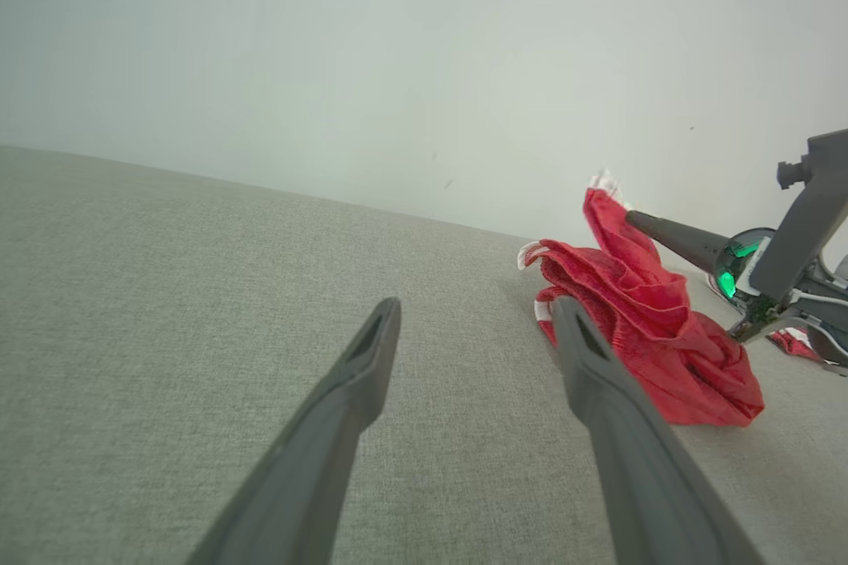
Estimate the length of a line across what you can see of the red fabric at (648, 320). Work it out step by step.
Physical size ≈ 16.9 cm
Edges: (573, 247), (751, 420)
Size in pixels = √((751 − 573)² + (420 − 247)²) = 248 px
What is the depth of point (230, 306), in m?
0.210
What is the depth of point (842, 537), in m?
0.220
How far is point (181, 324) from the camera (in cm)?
19.0
